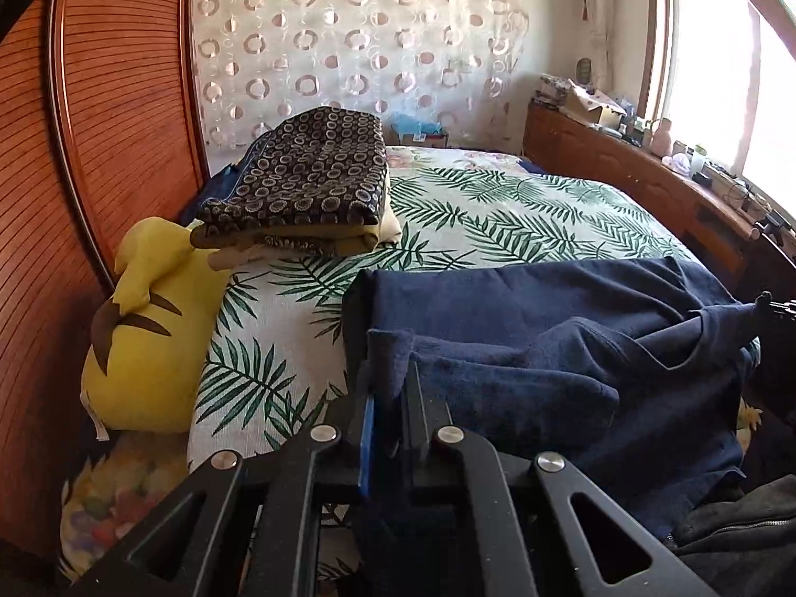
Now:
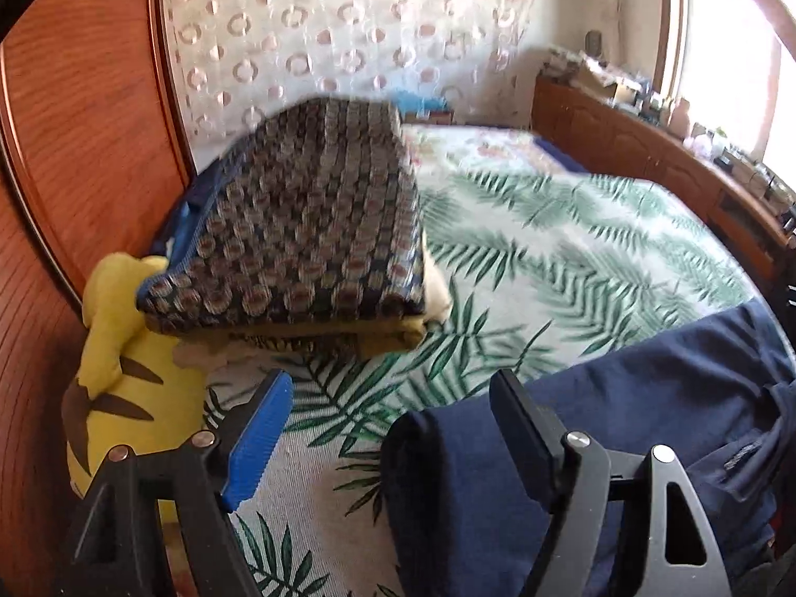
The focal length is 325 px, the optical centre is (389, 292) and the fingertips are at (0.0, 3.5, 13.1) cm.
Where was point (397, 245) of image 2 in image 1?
[364, 185]
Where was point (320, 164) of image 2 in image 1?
[322, 150]
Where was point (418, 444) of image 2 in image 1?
[363, 286]
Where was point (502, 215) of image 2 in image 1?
[454, 192]
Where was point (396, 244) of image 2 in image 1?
[364, 184]
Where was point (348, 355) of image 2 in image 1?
[329, 253]
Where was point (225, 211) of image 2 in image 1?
[256, 172]
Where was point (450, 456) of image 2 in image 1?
[383, 289]
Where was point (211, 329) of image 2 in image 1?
[243, 231]
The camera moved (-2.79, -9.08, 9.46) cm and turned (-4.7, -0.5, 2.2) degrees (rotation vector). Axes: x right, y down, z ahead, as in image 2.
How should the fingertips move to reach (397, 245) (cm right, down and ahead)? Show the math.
Same point in image 1: (364, 185)
Lens distortion: too large to triangulate
Estimated depth ≈ 17.1 cm
Right of the camera = (x - centre x) × depth / focal length = (397 - 389) × 17.1 / 325 = 0.4 cm
Down from the camera = (y - centre y) × depth / focal length = (245 - 292) × 17.1 / 325 = -2.5 cm
From the fingertips = (right, down, depth) - fingertips = (0.4, -2.5, 17.1) - (0.0, 3.5, 13.1) = (0.4, -6.0, 4.0) cm
Is that point where the fingertips would close? no
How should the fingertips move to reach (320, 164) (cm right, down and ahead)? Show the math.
Same point in image 1: (322, 150)
Lens distortion: too large to triangulate
Estimated depth ≈ 25.3 cm
Right of the camera ≈ -5.8 cm
Down from the camera ≈ -10.7 cm
From the fingertips = (right, down, depth) - fingertips = (-5.8, -10.7, 25.3) - (0.0, 3.5, 13.1) = (-5.8, -14.2, 12.2) cm
Is that point where the fingertips would close? no
